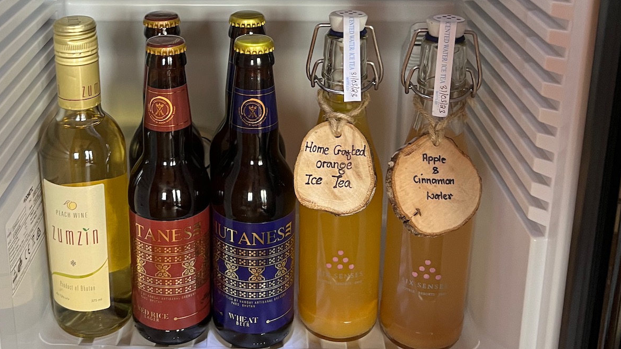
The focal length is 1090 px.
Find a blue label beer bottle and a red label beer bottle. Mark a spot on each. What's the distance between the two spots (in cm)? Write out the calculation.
Blue label beer bottle: at (253, 209), depth ~ 77.7 cm
Red label beer bottle: at (168, 207), depth ~ 77.7 cm
Difference in the image plane ~ 6.1 cm
Depth difference = 77.7 - 77.7 = 0.0 cm
Distance = sqrt(difference in the image plane**2 + depth difference**2) = sqrt(6.1**2 + 0.0**2) = 6.1 cm
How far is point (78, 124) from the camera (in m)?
0.793
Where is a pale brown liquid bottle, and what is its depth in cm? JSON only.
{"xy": [427, 259], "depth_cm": 78.8}
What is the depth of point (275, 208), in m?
0.782
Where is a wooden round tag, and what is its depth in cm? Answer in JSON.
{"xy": [433, 186], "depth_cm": 73.3}
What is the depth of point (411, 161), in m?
0.736
